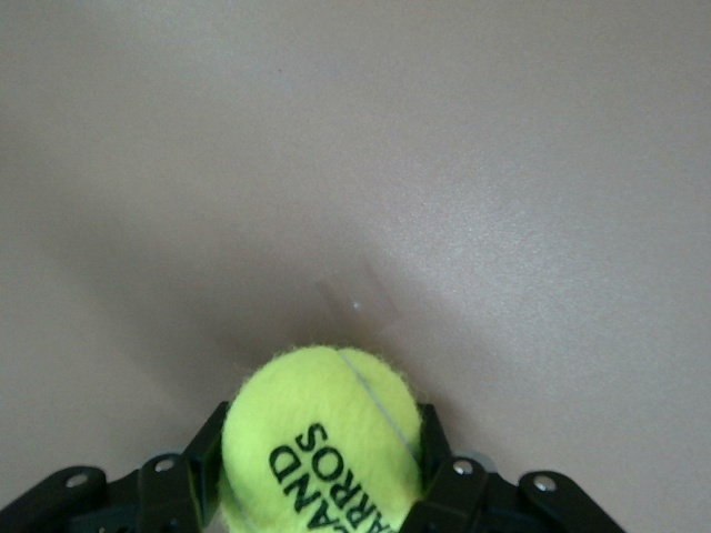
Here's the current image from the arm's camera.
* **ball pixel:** column 322, row 433
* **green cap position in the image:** Can't see any green cap
